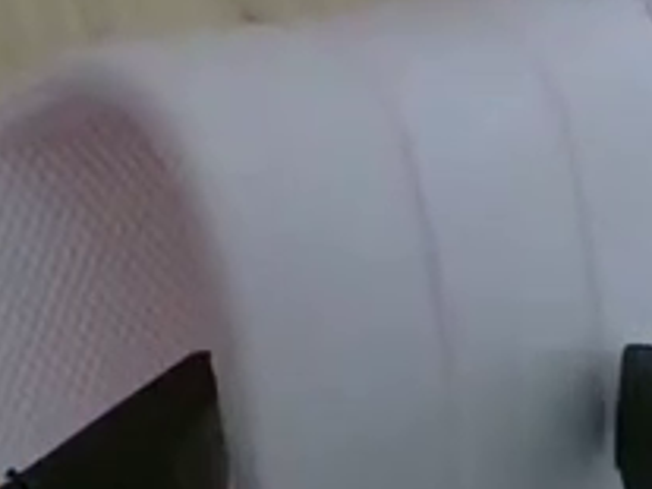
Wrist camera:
what's the gap in depth from point (348, 263) to point (17, 156)
Use cm. Round it.
4 cm
Tell me the depth offset from point (590, 102) to point (36, 436). Use cm. Round it.
3 cm
What distance is point (48, 93) from the camera at? Use cm. Round it.
12 cm
Estimate depth: point (411, 212). Use cm. Round it.
10 cm
Need depth of point (398, 61) from the camera. Use cm. Round it.
11 cm
